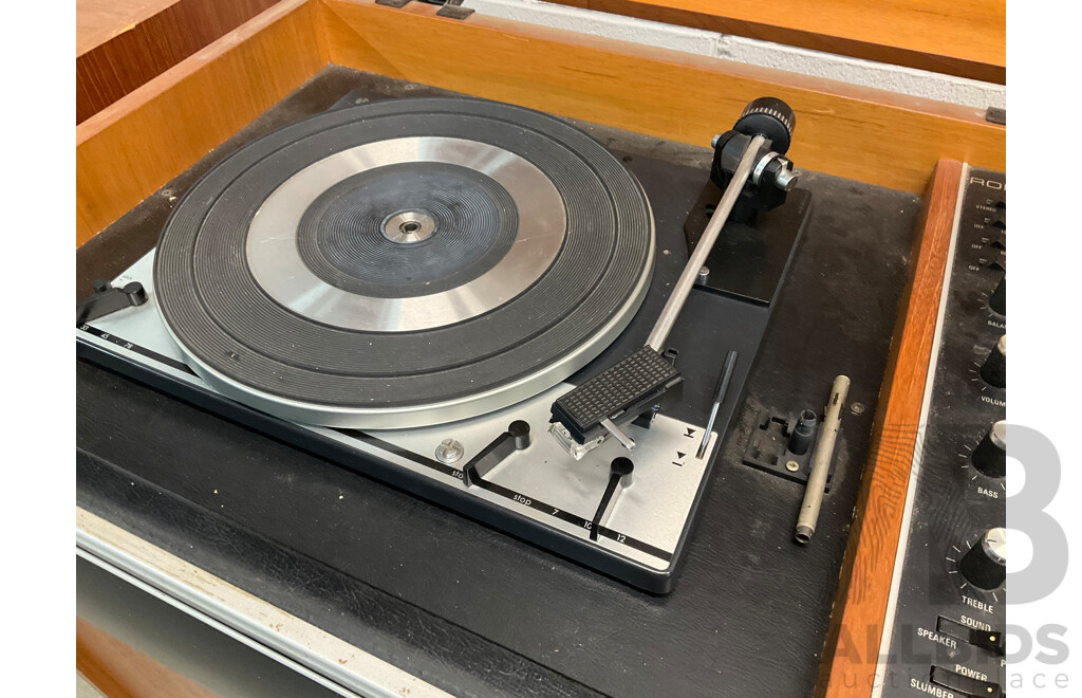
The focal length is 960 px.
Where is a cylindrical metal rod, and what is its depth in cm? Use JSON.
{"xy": [703, 248], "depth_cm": 48.8}
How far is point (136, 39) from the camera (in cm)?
63.3
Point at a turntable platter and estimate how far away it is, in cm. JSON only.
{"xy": [406, 263], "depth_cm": 51.3}
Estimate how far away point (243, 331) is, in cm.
47.6
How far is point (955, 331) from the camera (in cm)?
47.7
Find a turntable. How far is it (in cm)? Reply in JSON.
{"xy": [471, 310], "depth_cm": 48.3}
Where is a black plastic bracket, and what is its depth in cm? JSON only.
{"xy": [779, 451], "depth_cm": 45.4}
